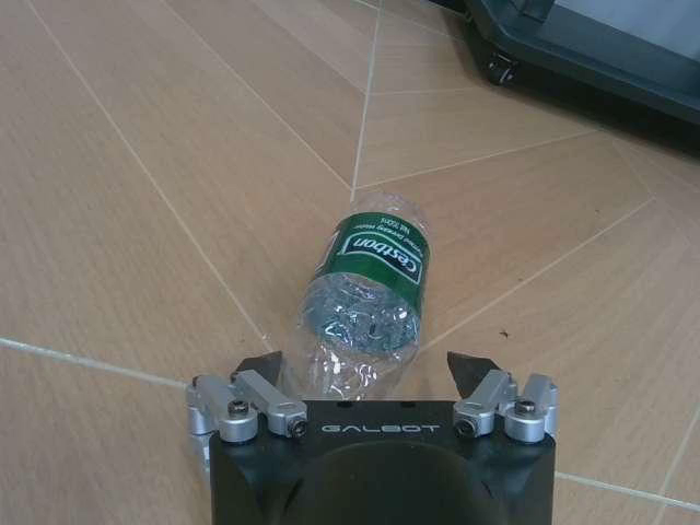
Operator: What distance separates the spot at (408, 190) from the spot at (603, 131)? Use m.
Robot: 0.408 m
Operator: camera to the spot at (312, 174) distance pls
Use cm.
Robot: 34.2 cm
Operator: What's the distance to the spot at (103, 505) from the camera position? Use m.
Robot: 0.165 m
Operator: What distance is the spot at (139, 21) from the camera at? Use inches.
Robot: 16.3 in
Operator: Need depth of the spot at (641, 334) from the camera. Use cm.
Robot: 32.8 cm
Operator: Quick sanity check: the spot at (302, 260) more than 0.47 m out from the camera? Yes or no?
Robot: No
